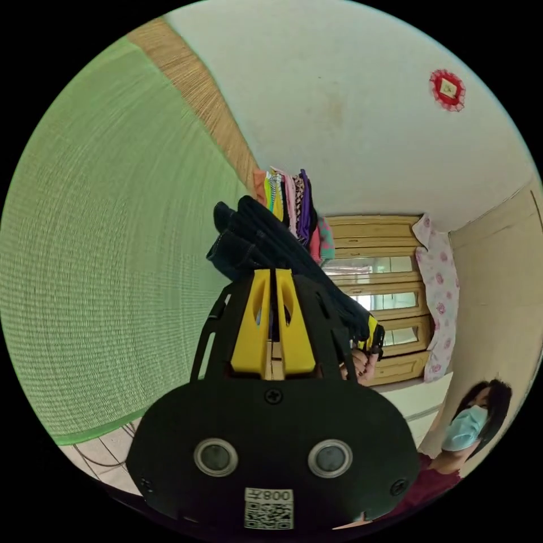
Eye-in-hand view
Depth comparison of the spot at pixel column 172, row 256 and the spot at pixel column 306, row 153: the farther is the spot at pixel column 306, row 153.
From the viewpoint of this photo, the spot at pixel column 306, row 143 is 93 cm away.
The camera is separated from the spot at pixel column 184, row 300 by 39 cm.
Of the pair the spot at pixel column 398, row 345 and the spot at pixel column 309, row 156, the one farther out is the spot at pixel column 398, row 345.
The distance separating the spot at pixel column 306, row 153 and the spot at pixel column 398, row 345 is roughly 230 cm.
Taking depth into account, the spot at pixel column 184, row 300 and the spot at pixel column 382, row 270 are 210 cm apart.
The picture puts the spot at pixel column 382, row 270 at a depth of 174 cm.
